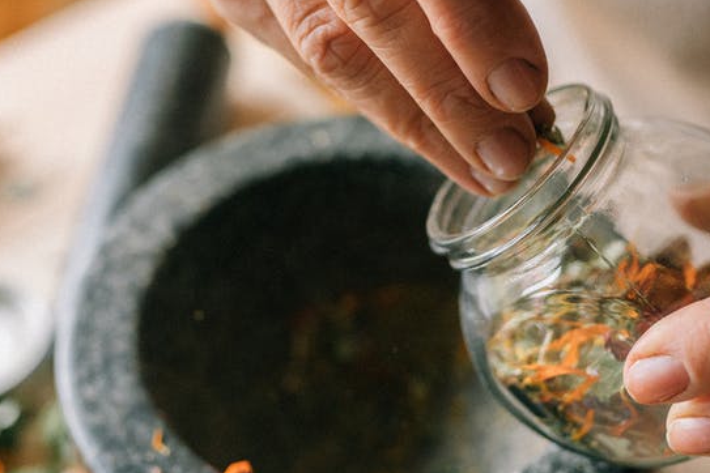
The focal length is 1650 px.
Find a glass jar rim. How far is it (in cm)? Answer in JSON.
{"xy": [526, 192], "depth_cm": 36.8}
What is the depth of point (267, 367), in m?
0.484
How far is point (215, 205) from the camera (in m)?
0.474
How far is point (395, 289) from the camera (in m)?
0.505
